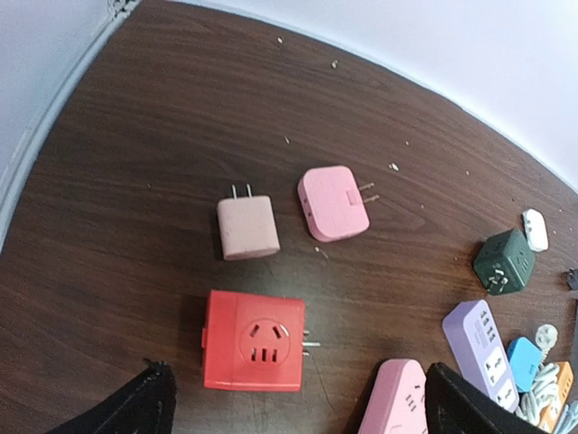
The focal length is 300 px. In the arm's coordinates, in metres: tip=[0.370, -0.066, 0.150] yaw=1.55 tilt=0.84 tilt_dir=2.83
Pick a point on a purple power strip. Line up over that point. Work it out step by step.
Purple power strip: pixel (470, 329)
Spot straight below the gripper: (258, 363)
Gap right in the picture ≈ 0.221 m
Gap up in the picture ≈ 0.014 m
Picture right, in the arm's axes = (cos(yaw), sin(yaw)) = (cos(1.55), sin(1.55)) = (0.021, 1.000)
Picture up, in the arm's axes = (-sin(yaw), cos(yaw)) = (-1.000, 0.021)
Move = gap right × picture right + gap up × picture up = 0.221 × (0.021, 1.000) + 0.014 × (-1.000, 0.021) = (-0.009, 0.221) m
New position = tip + move = (0.370, -0.066) + (-0.009, 0.221) = (0.361, 0.155) m
Distance to move = √((-0.009)² + 0.221²) = 0.221 m
Lined up to begin with (within 0.02 m)? 0.221 ≥ 0.02, so no
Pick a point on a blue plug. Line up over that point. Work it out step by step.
Blue plug: pixel (525, 356)
Spot straight below the gripper: (258, 363)
Gap right in the picture ≈ 0.350 m
Gap up in the picture ≈ -0.036 m, ignoring height (the point only appears above the landing spot because of the viewpoint)
Picture right, in the arm's axes = (cos(yaw), sin(yaw)) = (cos(1.55), sin(1.55)) = (0.021, 1.000)
Picture up, in the arm's axes = (-sin(yaw), cos(yaw)) = (-1.000, 0.021)
Move = gap right × picture right + gap up × picture up = 0.350 × (0.021, 1.000) + (-0.036) × (-1.000, 0.021) = (0.043, 0.349) m
New position = tip + move = (0.370, -0.066) + (0.043, 0.349) = (0.413, 0.283) m
Distance to move = √(0.043² + 0.349²) = 0.352 m
Lined up to begin with (within 0.02 m)? 0.352 ≥ 0.02, so no
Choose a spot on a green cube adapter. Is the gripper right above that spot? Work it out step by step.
Green cube adapter: pixel (504, 262)
Spot straight below the gripper: (258, 363)
Gap right in the picture ≈ 0.269 m
Gap up in the picture ≈ 0.081 m
Picture right, in the arm's axes = (cos(yaw), sin(yaw)) = (cos(1.55), sin(1.55)) = (0.021, 1.000)
Picture up, in the arm's axes = (-sin(yaw), cos(yaw)) = (-1.000, 0.021)
Move = gap right × picture right + gap up × picture up = 0.269 × (0.021, 1.000) + 0.081 × (-1.000, 0.021) = (-0.075, 0.271) m
New position = tip + move = (0.370, -0.066) + (-0.075, 0.271) = (0.295, 0.205) m
Distance to move = √((-0.075)² + 0.271²) = 0.281 m
Lined up (within 0.02 m)? 0.281 ≥ 0.02, so no
